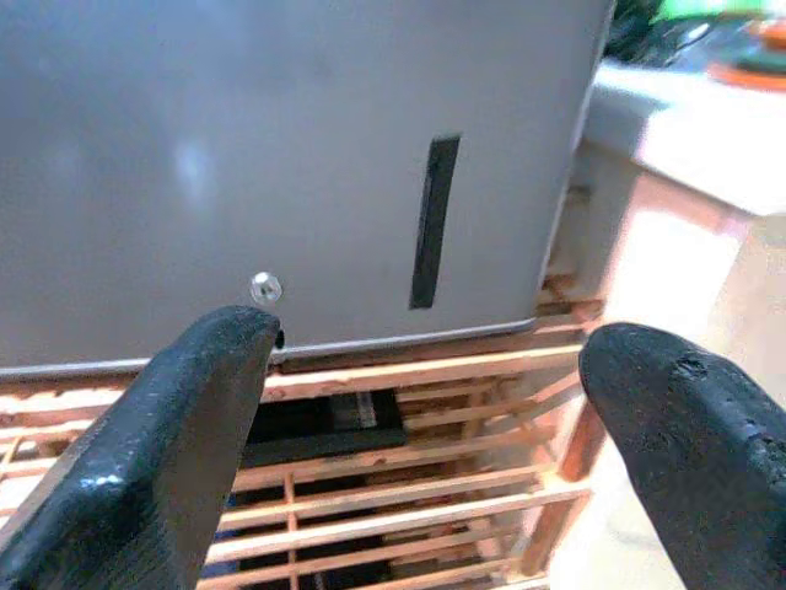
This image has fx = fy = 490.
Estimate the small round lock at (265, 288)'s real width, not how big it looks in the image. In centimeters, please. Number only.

1.9

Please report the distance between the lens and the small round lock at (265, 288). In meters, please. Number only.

0.317

